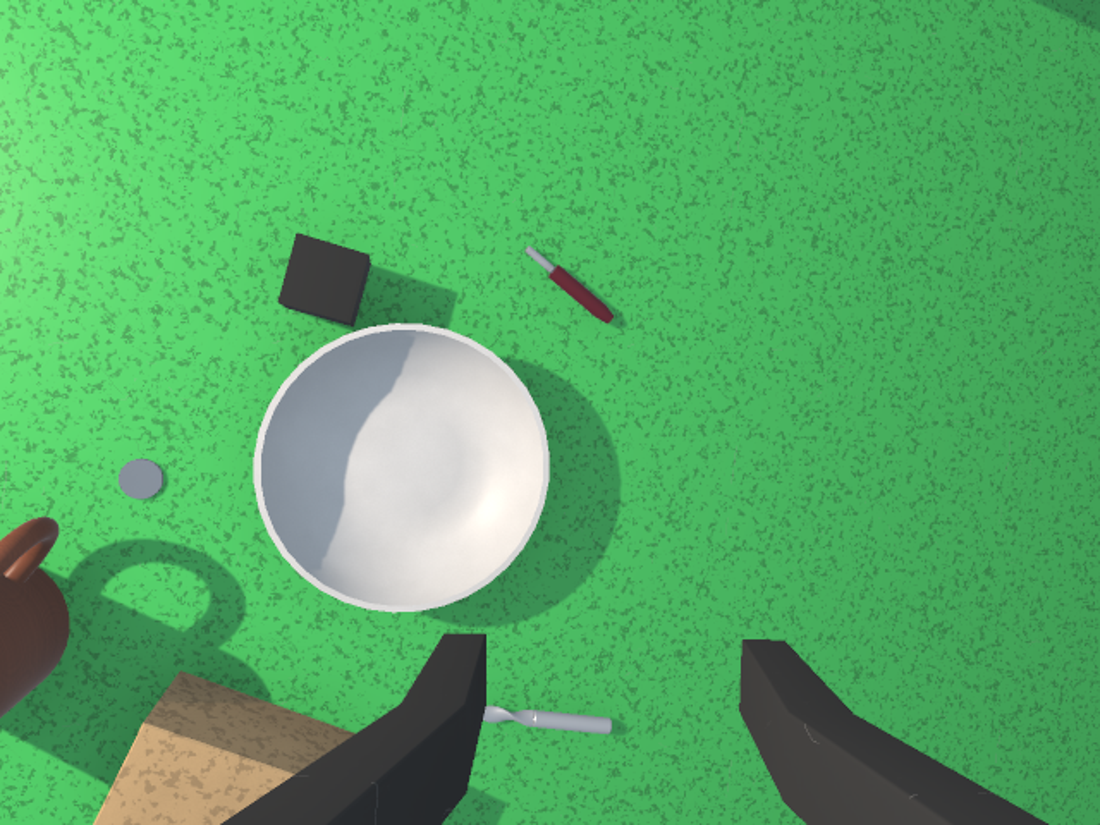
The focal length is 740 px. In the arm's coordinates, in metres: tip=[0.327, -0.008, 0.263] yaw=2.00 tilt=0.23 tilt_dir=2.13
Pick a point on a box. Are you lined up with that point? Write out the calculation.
Box: at (210, 755)
Spot straight below the gripper: (472, 480)
Error right in the image ~ -0.117 m
Error up in the image ~ -0.108 m
Image right, in the arm's axes = (cos(yaw), sin(yaw)) = (cos(2.00), sin(2.00)) = (-0.416, 0.909)
Image up, in the arm's axes = (-sin(yaw), cos(yaw)) = (-0.909, -0.416)
Move = error right * image right + error up * image up = -0.117 * (-0.416, 0.909) + (-0.108) * (-0.909, -0.416) = (0.147, -0.061) m
Goal = tip + move = (0.327, -0.008) + (0.147, -0.061) = (0.474, -0.069) m
Length of the move = sqrt(0.147**2 + (-0.061)**2) = 0.159 m
Lined up (within 0.02 m)? 0.159 >= 0.02, so no
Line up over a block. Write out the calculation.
Block: at (325, 279)
Spot straight below the gripper: (472, 480)
Error right in the image ~ -0.071 m
Error up in the image ~ 0.098 m
Image right, in the arm's axes = (cos(yaw), sin(yaw)) = (cos(2.00), sin(2.00)) = (-0.416, 0.909)
Image up, in the arm's axes = (-sin(yaw), cos(yaw)) = (-0.909, -0.416)
Move = error right * image right + error up * image up = -0.071 * (-0.416, 0.909) + 0.098 * (-0.909, -0.416) = (-0.060, -0.105) m
Goal = tip + move = (0.327, -0.008) + (-0.060, -0.105) = (0.267, -0.113) m
Length of the move = sqrt((-0.060)**2 + (-0.105)**2) = 0.121 m
Lined up before moving (within 0.02 m)? 0.121 >= 0.02, so no
